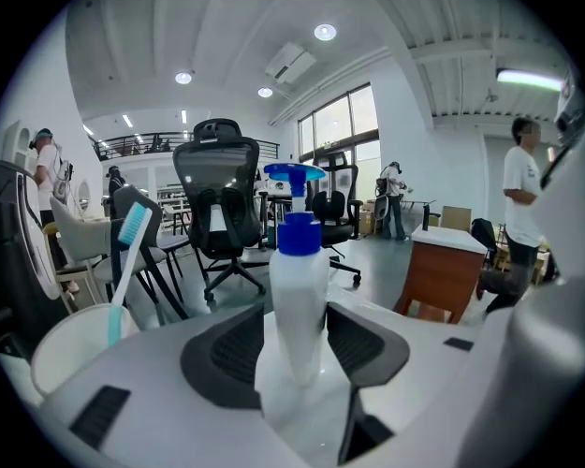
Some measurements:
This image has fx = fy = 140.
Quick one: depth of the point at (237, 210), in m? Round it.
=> 0.84 m
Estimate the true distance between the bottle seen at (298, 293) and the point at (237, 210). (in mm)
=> 860 mm
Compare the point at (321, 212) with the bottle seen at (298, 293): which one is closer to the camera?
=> The bottle seen at (298, 293)
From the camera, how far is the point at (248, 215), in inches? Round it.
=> 34 in
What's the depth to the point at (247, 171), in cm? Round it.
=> 75 cm
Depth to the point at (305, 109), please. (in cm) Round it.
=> 432 cm
